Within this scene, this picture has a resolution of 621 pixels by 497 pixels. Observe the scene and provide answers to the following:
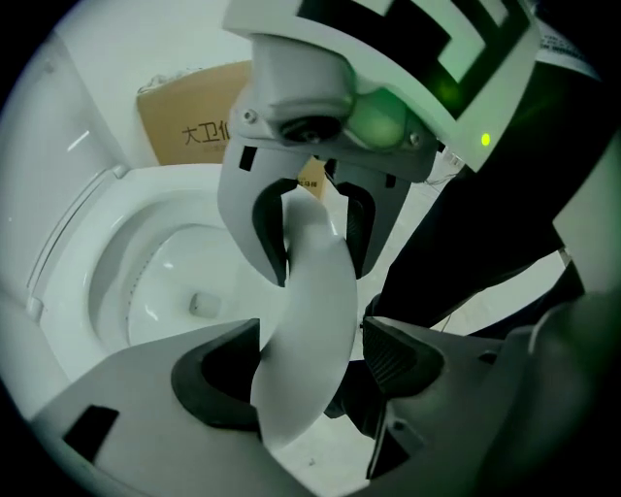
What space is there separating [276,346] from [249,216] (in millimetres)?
83

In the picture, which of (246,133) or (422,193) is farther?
(422,193)

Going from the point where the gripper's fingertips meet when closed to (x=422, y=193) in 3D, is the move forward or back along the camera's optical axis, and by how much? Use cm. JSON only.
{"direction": "forward", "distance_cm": 103.6}

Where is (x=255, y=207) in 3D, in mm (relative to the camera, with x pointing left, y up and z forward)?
(39, 28, 96)

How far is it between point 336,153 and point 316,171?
0.570 m

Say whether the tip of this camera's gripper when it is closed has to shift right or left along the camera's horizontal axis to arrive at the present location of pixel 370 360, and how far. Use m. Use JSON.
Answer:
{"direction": "right", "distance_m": 0.019}

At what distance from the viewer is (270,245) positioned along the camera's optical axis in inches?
4.44

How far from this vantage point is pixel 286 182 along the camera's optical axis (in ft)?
0.293

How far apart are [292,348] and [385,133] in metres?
0.112

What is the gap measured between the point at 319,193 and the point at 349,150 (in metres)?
0.631

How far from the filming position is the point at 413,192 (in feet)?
3.641

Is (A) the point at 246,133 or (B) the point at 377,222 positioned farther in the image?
(B) the point at 377,222

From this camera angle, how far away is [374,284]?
0.614 meters

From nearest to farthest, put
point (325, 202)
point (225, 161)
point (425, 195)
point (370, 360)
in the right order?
point (370, 360) < point (225, 161) < point (325, 202) < point (425, 195)

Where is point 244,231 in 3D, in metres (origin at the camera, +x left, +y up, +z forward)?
(0.051, 0.012, 0.103)

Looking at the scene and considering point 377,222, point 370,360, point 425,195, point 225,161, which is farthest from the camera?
point 425,195

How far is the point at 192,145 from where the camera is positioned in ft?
1.355

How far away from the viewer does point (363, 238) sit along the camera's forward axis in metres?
0.111

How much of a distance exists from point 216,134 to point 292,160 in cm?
59.0

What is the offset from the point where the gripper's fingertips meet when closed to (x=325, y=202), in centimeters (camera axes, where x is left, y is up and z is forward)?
(-7.1, 32.1, 73.4)

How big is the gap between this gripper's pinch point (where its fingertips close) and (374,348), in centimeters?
5.9

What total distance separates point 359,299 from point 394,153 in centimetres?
58.4

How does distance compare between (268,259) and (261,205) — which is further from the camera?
(268,259)

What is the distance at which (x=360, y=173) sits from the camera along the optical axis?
88 mm

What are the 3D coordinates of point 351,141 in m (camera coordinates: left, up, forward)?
(-0.020, 0.053, 0.063)

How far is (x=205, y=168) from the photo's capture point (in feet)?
0.591

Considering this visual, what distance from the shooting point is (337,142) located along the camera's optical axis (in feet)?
0.215
